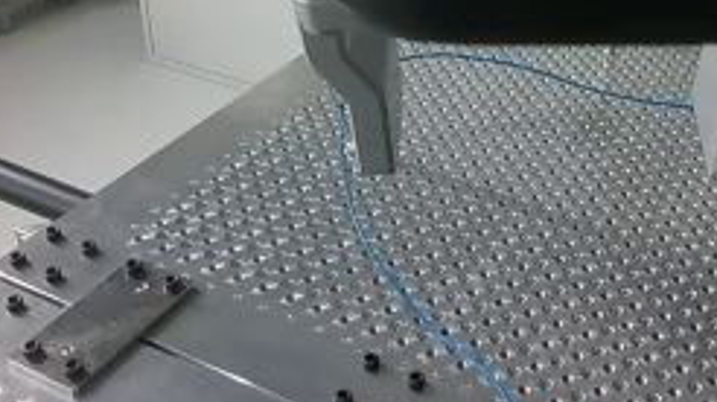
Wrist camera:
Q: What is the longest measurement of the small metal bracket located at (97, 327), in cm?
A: 9.7 cm.
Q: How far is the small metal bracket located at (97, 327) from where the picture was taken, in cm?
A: 52.4 cm.
